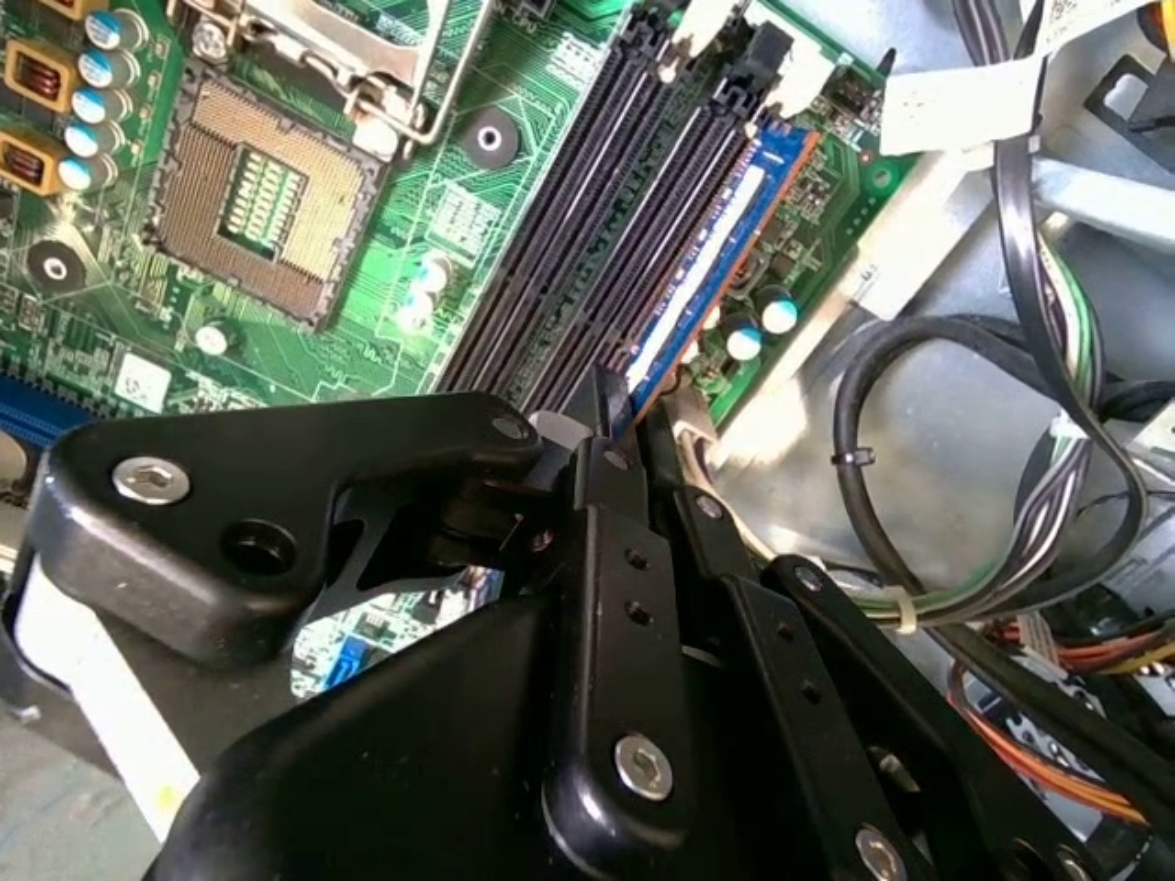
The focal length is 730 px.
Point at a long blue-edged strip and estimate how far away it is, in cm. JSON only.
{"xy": [764, 173], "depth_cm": 14.0}
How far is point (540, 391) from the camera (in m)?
0.174
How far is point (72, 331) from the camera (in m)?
0.174
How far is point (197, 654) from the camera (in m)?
0.065
